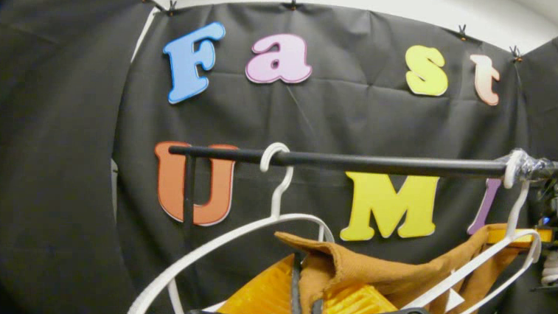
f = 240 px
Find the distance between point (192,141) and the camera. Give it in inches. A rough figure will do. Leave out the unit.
27
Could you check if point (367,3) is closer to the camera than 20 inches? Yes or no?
no
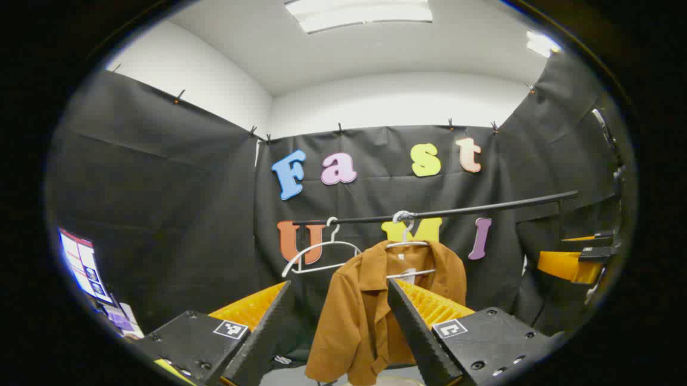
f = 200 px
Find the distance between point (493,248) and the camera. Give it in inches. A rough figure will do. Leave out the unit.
31
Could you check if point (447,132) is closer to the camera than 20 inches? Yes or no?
no
